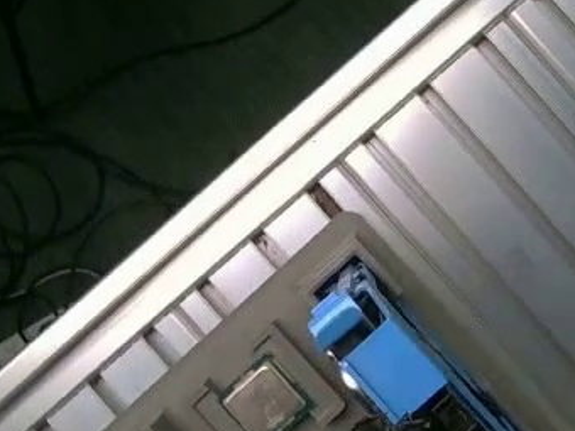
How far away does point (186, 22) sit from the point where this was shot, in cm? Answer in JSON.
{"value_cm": 118.0}
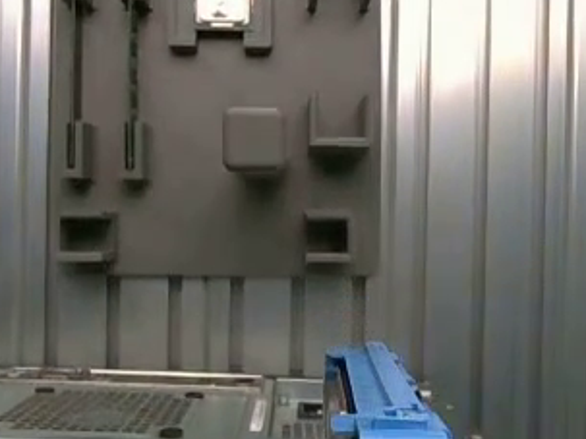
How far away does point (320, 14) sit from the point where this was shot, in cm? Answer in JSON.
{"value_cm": 49.5}
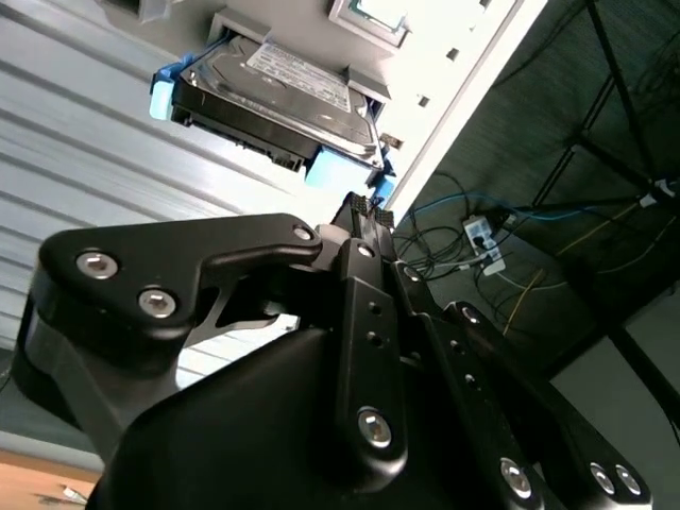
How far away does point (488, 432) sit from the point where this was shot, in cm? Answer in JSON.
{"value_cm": 7.3}
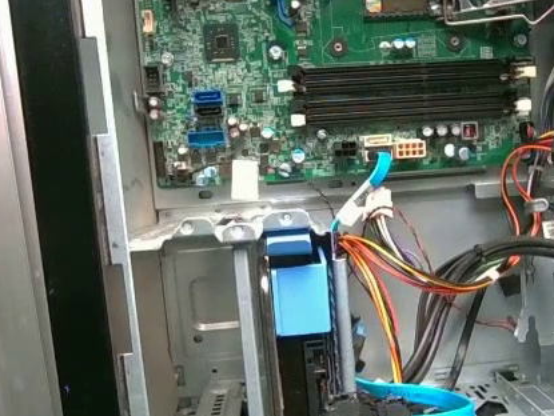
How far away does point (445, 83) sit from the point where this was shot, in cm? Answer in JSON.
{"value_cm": 32.8}
